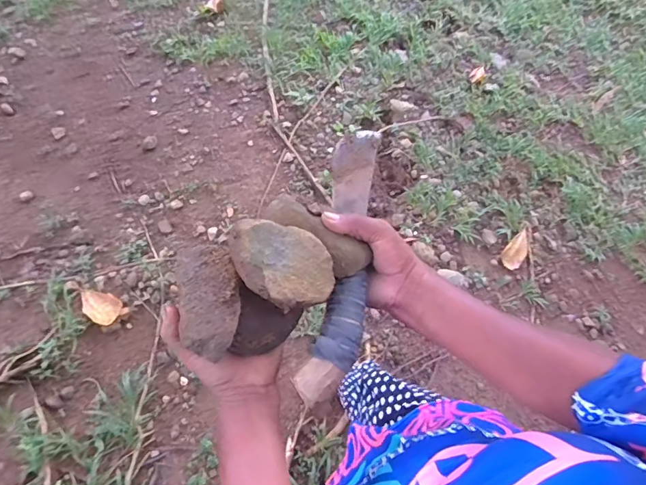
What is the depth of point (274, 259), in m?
0.376
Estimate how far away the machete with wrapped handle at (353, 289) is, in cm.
45.0
